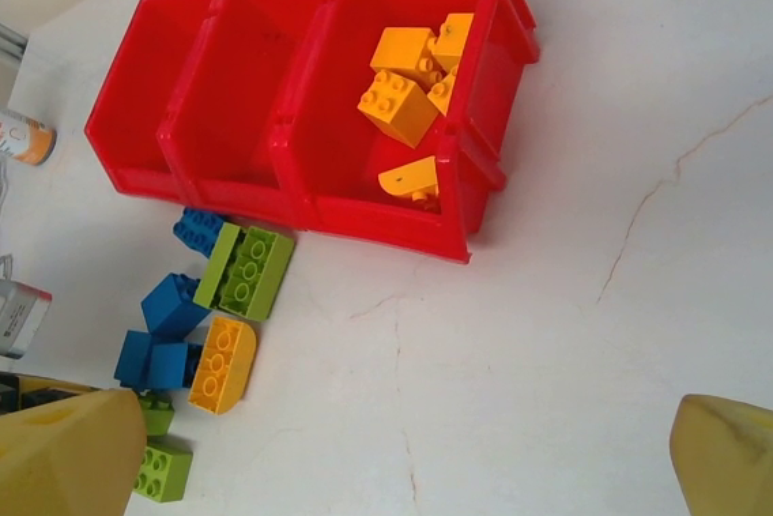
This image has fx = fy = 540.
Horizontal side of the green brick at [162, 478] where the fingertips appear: right
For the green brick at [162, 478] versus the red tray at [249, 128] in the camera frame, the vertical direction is down.
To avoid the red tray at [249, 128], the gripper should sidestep right.
